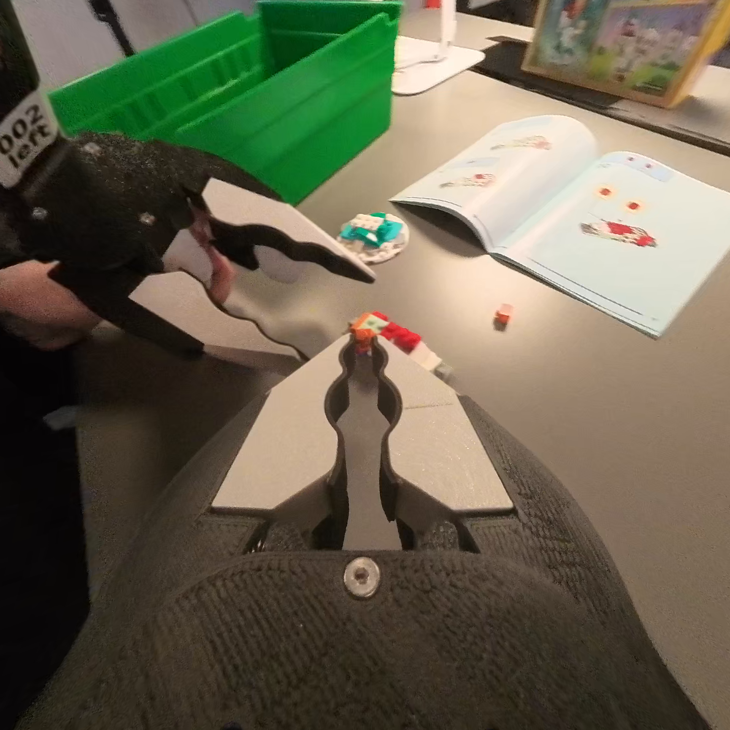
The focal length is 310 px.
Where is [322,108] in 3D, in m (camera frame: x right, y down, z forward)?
(-0.040, -0.237, 0.283)

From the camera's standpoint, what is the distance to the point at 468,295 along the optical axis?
0.766ft

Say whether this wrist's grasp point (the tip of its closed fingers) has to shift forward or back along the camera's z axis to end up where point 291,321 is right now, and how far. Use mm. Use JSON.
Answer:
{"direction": "forward", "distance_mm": 88}

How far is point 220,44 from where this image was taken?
36.8cm

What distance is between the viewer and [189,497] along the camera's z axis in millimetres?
67

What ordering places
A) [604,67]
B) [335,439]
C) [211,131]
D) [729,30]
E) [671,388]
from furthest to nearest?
1. [604,67]
2. [729,30]
3. [211,131]
4. [671,388]
5. [335,439]

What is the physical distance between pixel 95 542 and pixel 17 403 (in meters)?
0.112

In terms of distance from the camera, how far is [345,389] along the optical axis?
0.107m

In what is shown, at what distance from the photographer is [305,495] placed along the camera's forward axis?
6.7cm

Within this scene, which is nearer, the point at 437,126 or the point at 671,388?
the point at 671,388

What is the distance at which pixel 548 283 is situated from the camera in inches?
9.04

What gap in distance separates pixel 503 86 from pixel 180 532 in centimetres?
57.7

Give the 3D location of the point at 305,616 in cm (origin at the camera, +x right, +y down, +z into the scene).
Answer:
(-0.9, 3.8, 4.6)

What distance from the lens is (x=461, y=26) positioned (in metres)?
0.550

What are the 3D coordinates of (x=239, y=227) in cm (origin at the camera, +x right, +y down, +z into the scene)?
(-6.7, -7.3, 16.3)

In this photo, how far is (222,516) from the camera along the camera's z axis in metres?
0.064

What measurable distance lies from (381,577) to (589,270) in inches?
10.48

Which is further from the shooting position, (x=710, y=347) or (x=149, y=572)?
(x=710, y=347)

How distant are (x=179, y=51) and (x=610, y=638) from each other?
21.45 inches

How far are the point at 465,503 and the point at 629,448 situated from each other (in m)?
0.159

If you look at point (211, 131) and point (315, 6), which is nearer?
point (211, 131)

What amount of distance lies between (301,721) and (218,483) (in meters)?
0.044

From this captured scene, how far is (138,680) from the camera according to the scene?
0.040 meters

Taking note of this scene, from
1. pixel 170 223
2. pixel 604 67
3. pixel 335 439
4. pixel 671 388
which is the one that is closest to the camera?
pixel 335 439

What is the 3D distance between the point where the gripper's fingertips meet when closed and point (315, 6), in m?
0.441

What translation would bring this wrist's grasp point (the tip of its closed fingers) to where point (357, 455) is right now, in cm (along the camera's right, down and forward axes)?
(-0.4, 6.7, 2.8)

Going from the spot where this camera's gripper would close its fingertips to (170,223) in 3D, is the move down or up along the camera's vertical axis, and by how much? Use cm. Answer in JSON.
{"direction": "up", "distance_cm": 6.0}
